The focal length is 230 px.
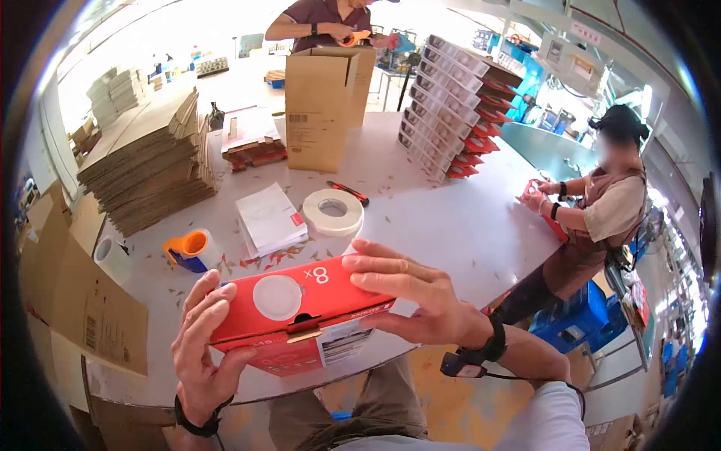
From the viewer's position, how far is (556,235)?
0.803 m

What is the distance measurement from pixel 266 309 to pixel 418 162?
0.914 m

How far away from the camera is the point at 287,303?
0.186 metres

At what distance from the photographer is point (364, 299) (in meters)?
0.194

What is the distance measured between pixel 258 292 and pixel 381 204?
604mm

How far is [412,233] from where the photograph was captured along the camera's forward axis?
2.283 feet

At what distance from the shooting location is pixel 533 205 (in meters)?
0.812

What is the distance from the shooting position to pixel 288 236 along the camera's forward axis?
0.577m

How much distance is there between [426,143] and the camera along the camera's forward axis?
89.0 cm

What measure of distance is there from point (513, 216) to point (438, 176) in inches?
14.90

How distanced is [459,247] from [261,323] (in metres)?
0.639

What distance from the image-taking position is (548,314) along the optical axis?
1206 millimetres

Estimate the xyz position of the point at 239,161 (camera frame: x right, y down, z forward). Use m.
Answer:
(-0.470, -0.254, 0.736)

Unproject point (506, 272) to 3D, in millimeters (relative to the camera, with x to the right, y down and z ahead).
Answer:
(457, 139, 651)

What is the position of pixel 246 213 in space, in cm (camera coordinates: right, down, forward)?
(-34.1, -4.6, 58.9)

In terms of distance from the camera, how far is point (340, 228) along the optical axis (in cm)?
65.6

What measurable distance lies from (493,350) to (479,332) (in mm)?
40
